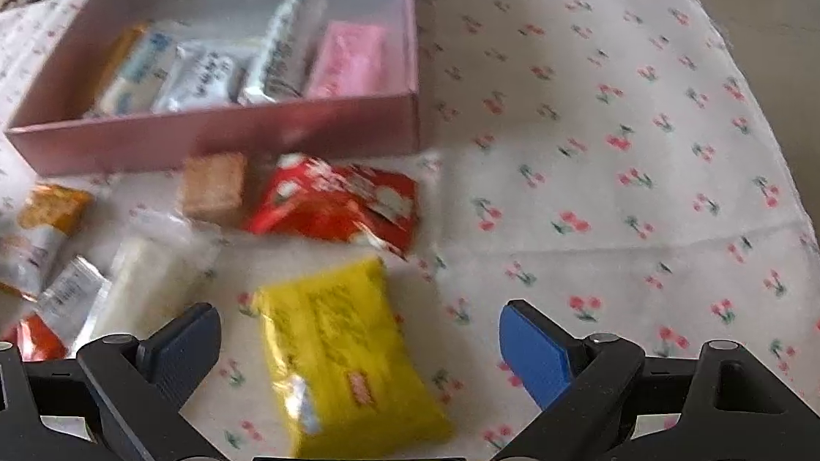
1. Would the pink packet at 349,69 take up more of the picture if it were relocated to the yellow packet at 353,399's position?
yes
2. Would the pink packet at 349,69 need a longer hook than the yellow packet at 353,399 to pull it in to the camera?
yes
